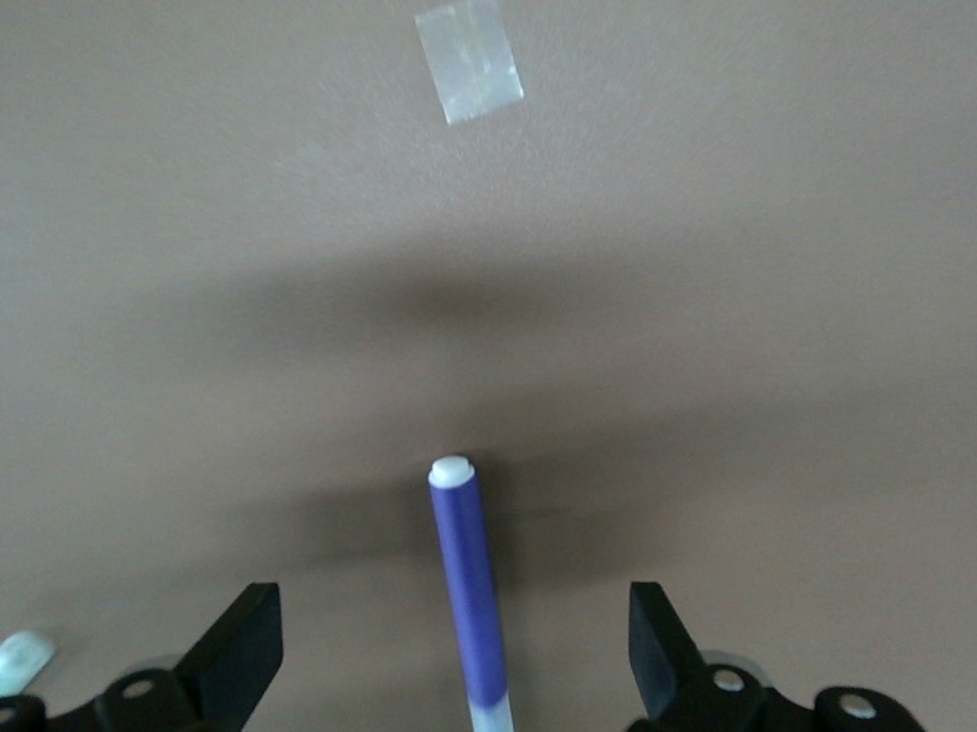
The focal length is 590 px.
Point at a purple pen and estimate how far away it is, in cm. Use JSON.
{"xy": [469, 587], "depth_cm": 20.2}
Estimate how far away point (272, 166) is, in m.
0.174
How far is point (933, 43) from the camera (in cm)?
17.2
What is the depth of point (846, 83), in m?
0.174
